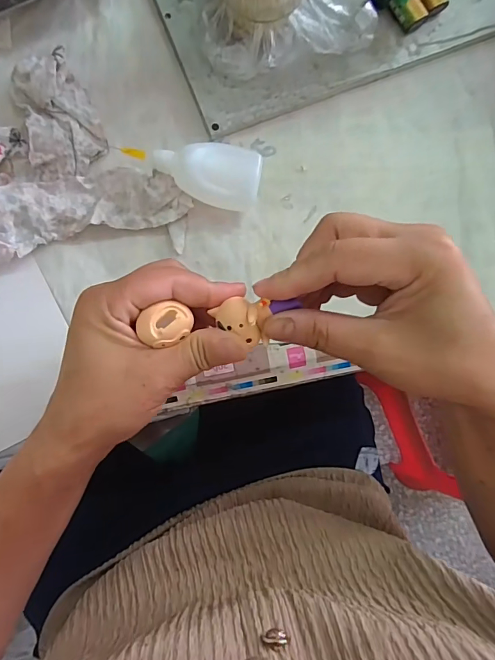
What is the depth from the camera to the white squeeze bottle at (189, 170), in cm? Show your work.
Edges: (119, 151), (259, 180)
Actual span across the view: about 10.8 cm
Span in pixels = sqrt((259 - 119)^2 + (180 - 151)^2) = 143 px
Focal length: about 420 px
Distance = focal length * actual span / span in pixels = 420 * 10.8 / 143 = 31.7 cm
